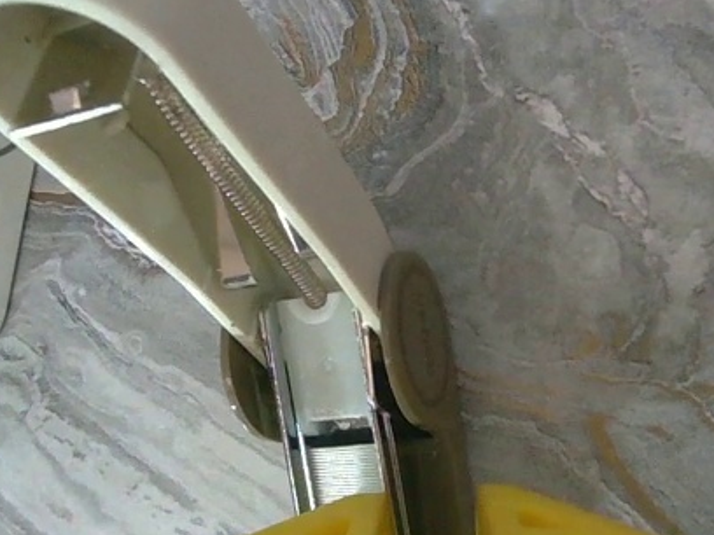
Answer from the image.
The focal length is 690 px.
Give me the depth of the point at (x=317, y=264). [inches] Approx. 3.7 in
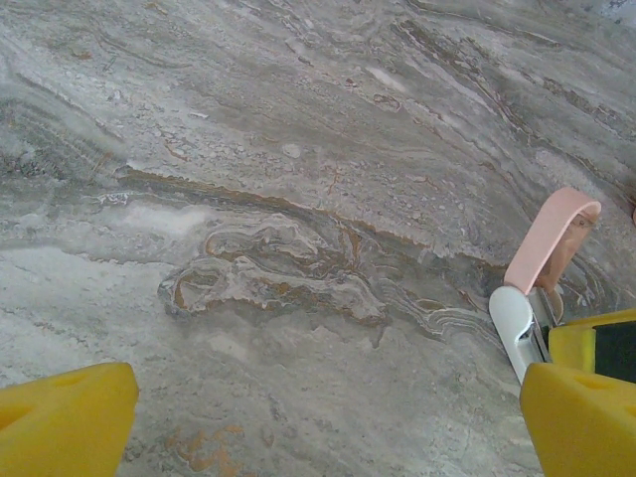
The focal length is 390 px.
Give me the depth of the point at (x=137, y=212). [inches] Approx. 6.9 in
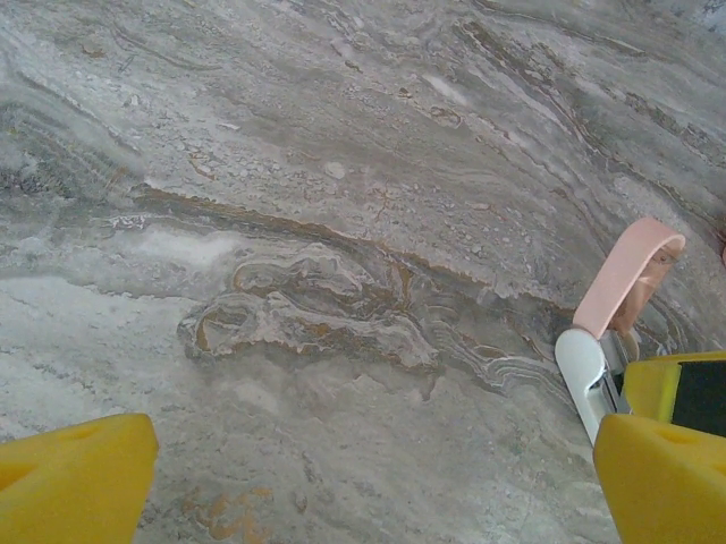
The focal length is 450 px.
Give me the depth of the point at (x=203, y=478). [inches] Approx. 5.6 in
